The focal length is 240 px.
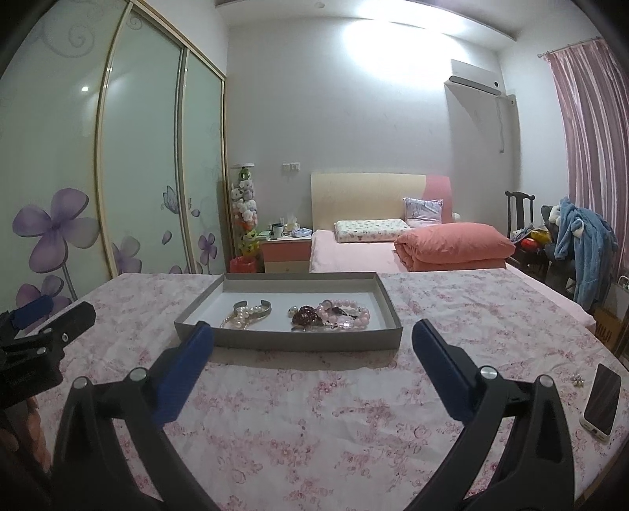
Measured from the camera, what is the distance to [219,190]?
220.2 cm

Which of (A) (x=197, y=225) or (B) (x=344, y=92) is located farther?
(B) (x=344, y=92)

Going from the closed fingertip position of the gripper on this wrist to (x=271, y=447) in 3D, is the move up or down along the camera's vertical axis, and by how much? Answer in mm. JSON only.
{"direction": "down", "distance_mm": 135}

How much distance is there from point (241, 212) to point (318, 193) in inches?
30.21

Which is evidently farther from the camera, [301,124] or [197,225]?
[301,124]

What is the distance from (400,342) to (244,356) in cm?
20.8

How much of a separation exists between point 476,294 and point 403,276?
180mm

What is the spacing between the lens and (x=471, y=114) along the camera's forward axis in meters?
2.007

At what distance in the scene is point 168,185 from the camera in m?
1.384

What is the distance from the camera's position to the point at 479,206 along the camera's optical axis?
2296mm

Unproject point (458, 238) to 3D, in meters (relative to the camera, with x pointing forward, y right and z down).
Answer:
(1.196, 0.820, -0.103)

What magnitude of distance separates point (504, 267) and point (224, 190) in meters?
2.494

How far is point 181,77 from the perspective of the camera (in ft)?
4.059

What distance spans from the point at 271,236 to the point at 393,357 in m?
2.049

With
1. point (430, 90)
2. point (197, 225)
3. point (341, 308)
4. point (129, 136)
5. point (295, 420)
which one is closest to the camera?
point (295, 420)

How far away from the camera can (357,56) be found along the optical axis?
1904 millimetres

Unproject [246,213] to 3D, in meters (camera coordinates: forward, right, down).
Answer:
(2.213, -0.639, -0.412)

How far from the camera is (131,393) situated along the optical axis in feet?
0.163

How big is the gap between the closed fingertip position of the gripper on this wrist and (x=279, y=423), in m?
0.145

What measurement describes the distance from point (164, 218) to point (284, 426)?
1572mm

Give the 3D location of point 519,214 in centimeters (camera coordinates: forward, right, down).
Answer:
(183.5, 217.8, -44.6)

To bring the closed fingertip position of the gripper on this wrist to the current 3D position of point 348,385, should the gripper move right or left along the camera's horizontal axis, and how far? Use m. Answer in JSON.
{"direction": "right", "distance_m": 0.038}

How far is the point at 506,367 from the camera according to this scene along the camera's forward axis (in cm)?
21.2

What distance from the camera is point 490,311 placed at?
1.127ft

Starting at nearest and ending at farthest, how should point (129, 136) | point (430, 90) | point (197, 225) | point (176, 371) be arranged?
point (176, 371), point (129, 136), point (197, 225), point (430, 90)

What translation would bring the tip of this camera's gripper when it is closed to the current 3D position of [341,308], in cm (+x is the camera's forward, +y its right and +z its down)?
(26.6, 4.4, 5.0)

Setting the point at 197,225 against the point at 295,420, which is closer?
the point at 295,420
